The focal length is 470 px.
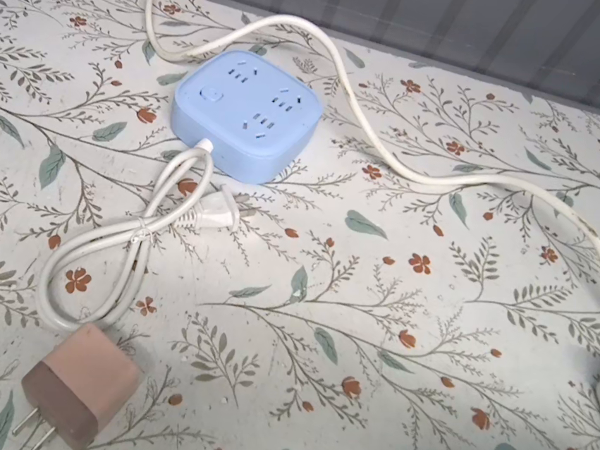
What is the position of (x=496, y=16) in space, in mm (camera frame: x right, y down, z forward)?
(181, -190, 537)

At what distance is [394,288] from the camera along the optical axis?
34.5cm

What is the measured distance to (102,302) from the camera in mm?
266

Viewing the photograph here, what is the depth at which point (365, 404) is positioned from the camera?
0.289 metres

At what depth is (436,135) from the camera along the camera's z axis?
459 mm

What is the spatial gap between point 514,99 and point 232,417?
413 millimetres

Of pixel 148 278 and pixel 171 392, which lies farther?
pixel 148 278

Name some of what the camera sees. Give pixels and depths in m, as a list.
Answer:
- pink plug (80, 385): 0.211 m

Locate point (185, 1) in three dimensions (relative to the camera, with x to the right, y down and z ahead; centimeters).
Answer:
(-11.7, -21.0, 47.2)

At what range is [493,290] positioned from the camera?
37.2 centimetres

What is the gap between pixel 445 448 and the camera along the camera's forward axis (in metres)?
0.290

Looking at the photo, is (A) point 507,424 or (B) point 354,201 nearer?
(A) point 507,424

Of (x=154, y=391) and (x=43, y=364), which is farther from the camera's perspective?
(x=154, y=391)

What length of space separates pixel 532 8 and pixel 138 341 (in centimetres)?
47.9

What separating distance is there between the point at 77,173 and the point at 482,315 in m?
0.292

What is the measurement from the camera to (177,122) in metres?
0.351

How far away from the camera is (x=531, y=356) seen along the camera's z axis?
34.9 centimetres

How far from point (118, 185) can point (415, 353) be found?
0.221 m
